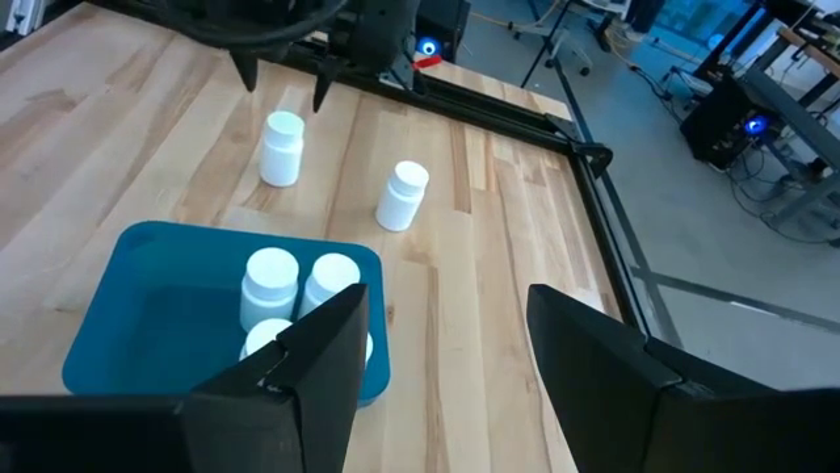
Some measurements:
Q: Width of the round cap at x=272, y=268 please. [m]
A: 0.03 m
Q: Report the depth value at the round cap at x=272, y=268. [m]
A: 0.31 m, roughly.
